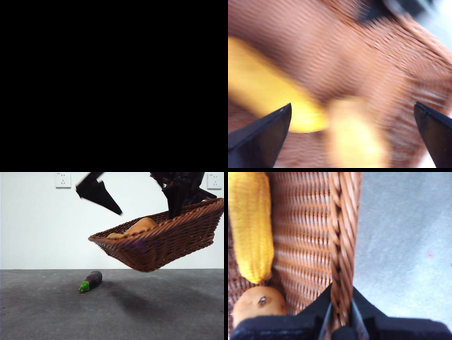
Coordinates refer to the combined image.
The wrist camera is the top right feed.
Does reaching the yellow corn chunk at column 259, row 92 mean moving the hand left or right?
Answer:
Left
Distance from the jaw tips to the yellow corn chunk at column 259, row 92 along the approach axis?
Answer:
Approx. 5.9 cm
